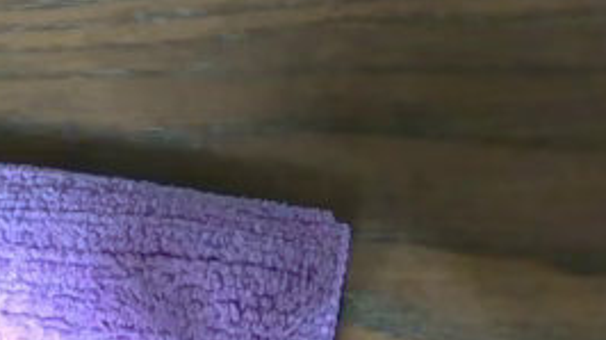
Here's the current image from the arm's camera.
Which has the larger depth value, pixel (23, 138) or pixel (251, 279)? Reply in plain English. It would be pixel (23, 138).
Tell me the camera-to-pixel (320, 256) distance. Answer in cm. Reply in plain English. Estimated at 15.0cm.
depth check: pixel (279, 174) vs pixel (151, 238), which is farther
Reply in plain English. I'd go with pixel (279, 174).
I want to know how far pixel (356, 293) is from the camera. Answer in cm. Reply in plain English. Approximately 17.3cm.
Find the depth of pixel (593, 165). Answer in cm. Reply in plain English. Roughly 17.2cm from the viewpoint.
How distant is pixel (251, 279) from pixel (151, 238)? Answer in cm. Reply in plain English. They're about 2.3cm apart.
